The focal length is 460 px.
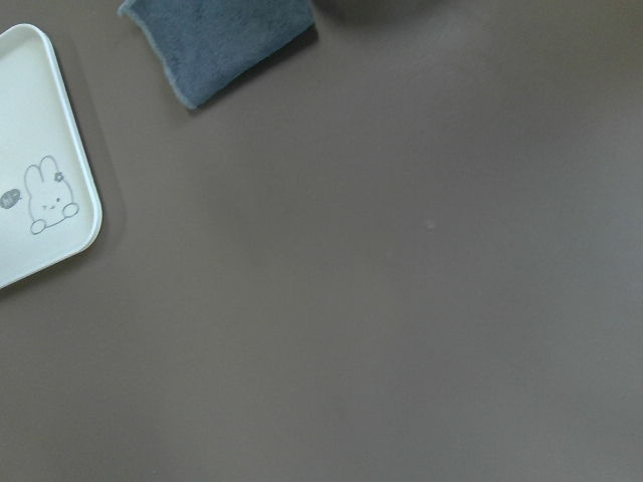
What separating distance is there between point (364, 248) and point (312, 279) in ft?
0.149

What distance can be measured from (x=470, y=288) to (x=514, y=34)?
0.165 m

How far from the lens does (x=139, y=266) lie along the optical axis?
39.8cm

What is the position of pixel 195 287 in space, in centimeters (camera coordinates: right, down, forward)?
(-10.4, 3.9, 37.9)

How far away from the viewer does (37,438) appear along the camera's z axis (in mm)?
445

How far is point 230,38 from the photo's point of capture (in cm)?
35.1

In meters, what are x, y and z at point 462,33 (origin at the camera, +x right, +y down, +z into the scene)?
(0.092, -0.135, 0.305)

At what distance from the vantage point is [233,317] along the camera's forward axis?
0.367 meters

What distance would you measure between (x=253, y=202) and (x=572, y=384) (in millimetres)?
250

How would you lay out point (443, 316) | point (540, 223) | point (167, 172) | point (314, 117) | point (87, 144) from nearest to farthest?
point (540, 223) < point (443, 316) < point (314, 117) < point (167, 172) < point (87, 144)

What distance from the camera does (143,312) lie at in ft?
1.305

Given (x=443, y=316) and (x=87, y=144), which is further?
(x=87, y=144)

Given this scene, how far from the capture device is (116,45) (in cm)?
40.0

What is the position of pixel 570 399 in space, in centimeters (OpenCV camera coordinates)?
(15.4, 9.9, 28.8)

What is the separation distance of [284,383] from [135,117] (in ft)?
0.831

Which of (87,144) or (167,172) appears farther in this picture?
(87,144)

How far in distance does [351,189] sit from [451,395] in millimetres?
157

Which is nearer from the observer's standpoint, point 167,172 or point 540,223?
point 540,223

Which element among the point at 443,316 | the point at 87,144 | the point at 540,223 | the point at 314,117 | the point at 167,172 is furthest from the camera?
the point at 87,144

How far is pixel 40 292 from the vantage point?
43.8 centimetres

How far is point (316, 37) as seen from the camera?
339 millimetres

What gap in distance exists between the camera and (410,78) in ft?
1.041

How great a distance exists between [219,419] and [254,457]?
0.041 metres
